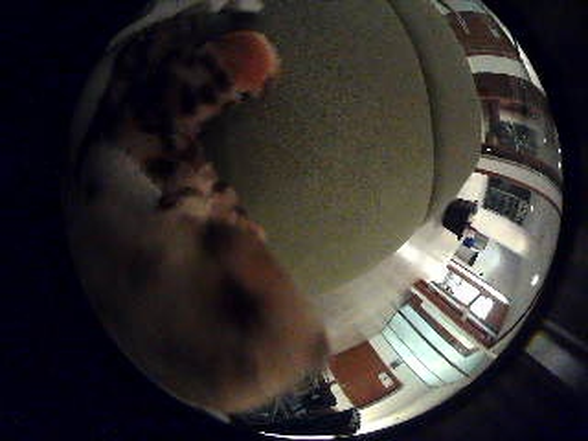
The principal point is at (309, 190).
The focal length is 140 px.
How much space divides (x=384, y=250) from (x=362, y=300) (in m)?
1.484

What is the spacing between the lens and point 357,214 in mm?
108

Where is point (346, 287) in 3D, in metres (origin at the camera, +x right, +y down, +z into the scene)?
(0.271, 0.787, 0.920)

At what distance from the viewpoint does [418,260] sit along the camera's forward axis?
124.5 cm

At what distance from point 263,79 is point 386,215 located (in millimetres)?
140

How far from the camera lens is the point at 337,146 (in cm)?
8.7

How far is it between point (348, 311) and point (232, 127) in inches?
67.64

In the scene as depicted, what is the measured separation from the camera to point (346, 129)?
8.6 centimetres

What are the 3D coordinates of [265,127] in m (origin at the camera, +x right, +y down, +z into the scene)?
(-0.025, -0.032, 0.069)

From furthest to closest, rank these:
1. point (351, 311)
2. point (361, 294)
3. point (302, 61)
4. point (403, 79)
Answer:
point (351, 311)
point (361, 294)
point (403, 79)
point (302, 61)

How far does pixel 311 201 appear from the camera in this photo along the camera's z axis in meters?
0.090

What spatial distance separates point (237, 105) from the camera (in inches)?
2.37

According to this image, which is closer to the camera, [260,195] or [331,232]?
[260,195]

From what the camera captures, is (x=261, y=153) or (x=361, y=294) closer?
(x=261, y=153)

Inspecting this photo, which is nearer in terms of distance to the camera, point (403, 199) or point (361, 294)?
point (403, 199)

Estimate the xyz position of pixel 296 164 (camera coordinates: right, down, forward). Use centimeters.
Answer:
(-0.9, -1.4, 8.1)

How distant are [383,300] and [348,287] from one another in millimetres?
935

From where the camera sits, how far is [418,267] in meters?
1.330

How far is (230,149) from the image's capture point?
2.56 inches

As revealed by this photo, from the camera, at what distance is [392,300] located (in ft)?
4.551

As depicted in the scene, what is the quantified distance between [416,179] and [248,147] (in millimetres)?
158

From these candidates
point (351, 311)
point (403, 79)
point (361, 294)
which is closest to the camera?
point (403, 79)

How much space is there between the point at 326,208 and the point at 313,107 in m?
0.066
